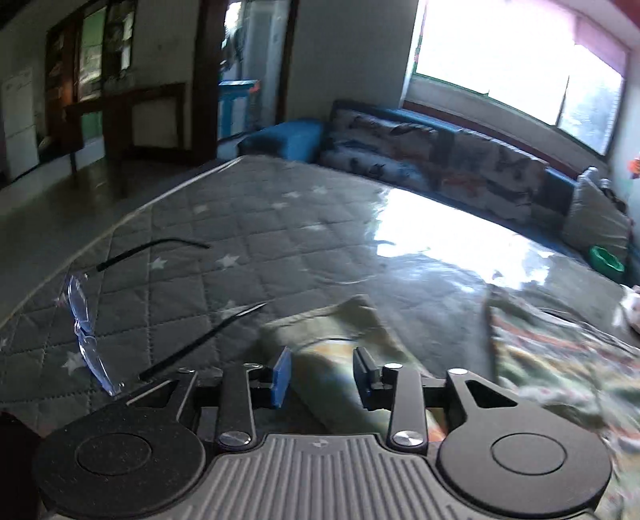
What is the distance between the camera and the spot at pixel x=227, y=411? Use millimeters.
72 mm
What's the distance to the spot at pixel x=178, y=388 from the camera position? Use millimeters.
79 mm
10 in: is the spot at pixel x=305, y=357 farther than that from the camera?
no
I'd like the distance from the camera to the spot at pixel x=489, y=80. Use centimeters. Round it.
180 cm
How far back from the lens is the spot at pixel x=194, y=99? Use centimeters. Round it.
194 cm
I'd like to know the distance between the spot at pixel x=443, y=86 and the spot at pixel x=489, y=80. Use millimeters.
487 mm
